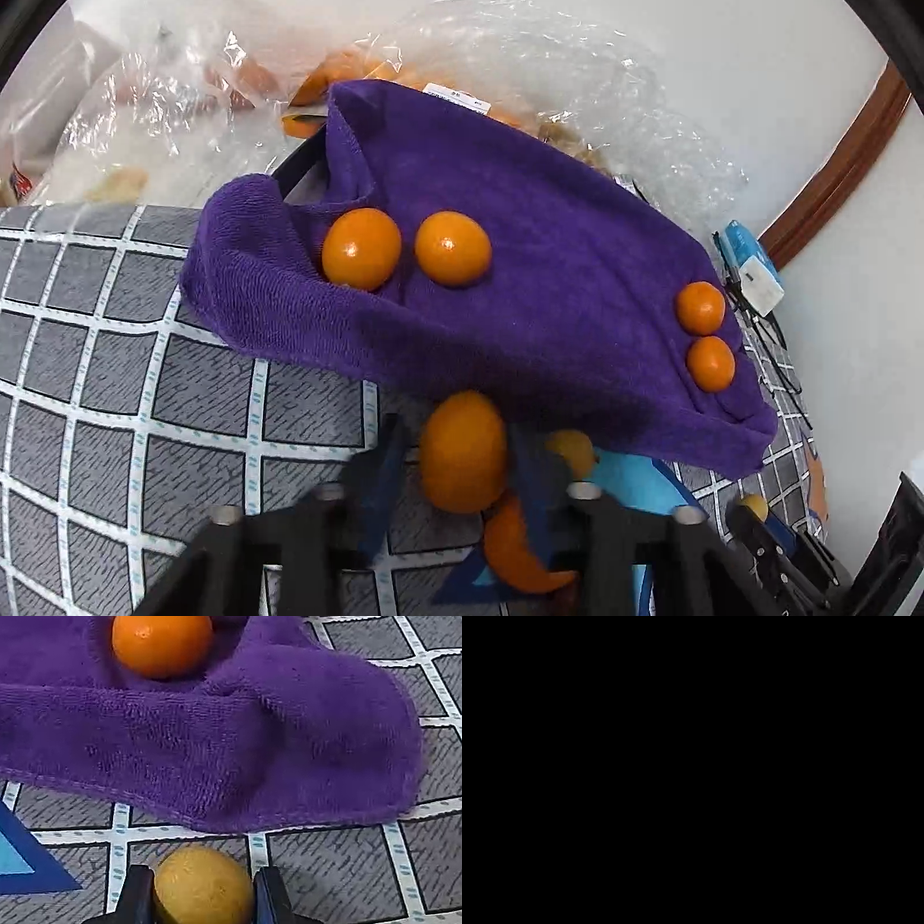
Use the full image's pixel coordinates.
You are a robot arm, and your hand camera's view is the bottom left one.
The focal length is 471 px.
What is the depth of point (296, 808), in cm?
14.0
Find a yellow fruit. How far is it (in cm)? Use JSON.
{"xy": [204, 895], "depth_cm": 10.3}
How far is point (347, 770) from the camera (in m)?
0.14
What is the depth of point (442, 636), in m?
0.20
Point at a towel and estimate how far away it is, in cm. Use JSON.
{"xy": [58, 699], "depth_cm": 13.4}
